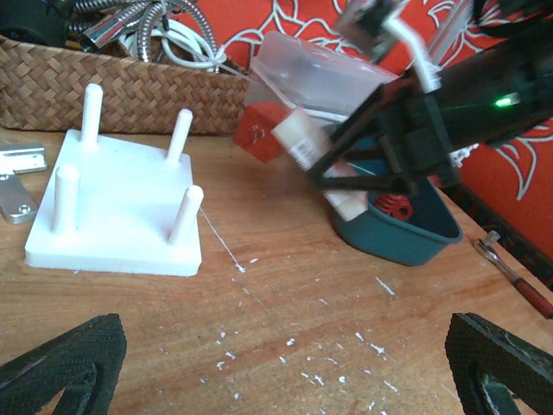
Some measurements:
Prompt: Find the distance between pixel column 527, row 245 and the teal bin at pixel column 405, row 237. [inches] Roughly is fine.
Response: 17 in

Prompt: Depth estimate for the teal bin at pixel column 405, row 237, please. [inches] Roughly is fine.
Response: 15 in

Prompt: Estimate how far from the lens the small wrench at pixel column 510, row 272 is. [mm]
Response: 525 mm

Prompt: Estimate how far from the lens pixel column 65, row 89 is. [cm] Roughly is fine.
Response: 31 cm

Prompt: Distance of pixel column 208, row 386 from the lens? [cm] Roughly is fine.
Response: 22 cm

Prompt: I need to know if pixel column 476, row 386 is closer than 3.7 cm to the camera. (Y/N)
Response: N

